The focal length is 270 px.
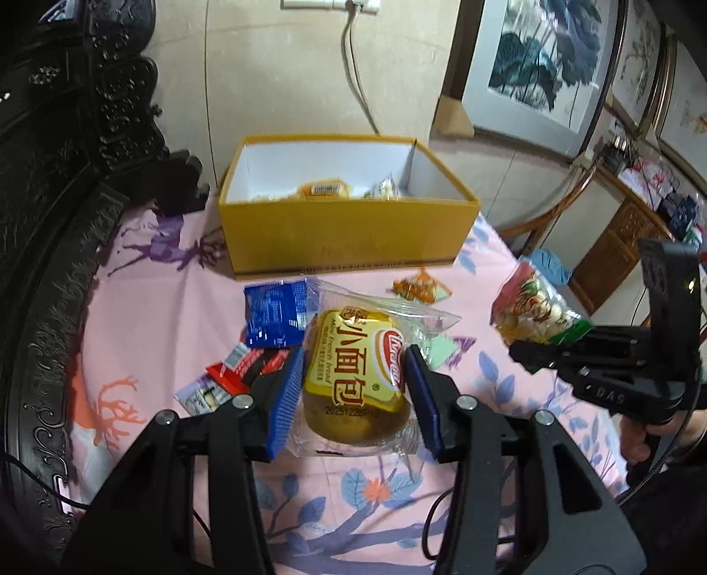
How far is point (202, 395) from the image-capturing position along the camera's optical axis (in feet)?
0.728

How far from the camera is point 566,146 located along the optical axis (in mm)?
627

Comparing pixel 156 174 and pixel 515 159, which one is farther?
pixel 515 159

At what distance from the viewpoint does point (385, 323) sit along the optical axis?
120mm

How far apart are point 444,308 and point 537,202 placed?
853 mm

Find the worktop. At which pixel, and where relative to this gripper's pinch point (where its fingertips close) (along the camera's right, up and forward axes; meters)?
(133, 310), offset (-0.302, -0.004, 0.151)

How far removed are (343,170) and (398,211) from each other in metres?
0.235

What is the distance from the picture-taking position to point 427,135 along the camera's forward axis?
55.2 cm

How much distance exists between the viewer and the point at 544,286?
0.519ft

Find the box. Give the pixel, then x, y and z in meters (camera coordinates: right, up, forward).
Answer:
[345,235], at (-0.009, 0.056, 0.321)

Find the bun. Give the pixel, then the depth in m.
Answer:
(354, 381), 0.101 m

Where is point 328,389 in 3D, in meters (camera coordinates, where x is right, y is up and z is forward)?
(-0.009, -0.042, 0.100)

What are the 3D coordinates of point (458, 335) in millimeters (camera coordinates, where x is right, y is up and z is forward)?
(137, -70, 329)

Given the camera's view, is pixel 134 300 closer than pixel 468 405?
No

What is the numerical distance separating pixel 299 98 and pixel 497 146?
1.783 feet

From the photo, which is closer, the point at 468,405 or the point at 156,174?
the point at 468,405

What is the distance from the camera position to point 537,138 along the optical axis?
1.910 ft

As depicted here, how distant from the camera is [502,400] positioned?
0.890 ft

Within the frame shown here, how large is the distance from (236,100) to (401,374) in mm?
512

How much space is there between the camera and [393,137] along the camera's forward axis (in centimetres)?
45.2
